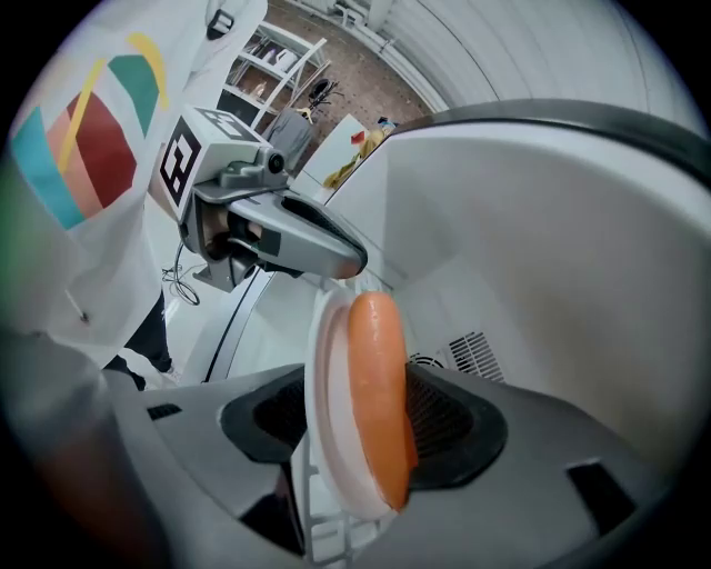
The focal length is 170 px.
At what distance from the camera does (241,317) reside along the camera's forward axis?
0.362 meters

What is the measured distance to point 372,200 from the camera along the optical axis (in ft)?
0.643

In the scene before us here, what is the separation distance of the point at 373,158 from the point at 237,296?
17.42 inches

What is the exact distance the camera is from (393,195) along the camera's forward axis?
188mm

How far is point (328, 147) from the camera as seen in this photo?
5.122 ft

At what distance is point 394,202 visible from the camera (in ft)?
0.640

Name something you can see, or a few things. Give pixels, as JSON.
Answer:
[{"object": "orange sausage-shaped food", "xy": [380, 389]}, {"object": "white plate", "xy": [326, 383]}, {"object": "back-wall vent", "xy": [472, 353]}]

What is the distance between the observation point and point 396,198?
0.627ft

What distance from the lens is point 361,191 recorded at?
18.9cm

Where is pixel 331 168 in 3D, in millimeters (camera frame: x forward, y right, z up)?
(1715, -295, 1326)

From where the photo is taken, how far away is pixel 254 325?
0.324 m

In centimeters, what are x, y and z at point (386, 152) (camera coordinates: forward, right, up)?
(15.8, 3.2, 14.4)

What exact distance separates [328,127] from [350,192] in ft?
8.621
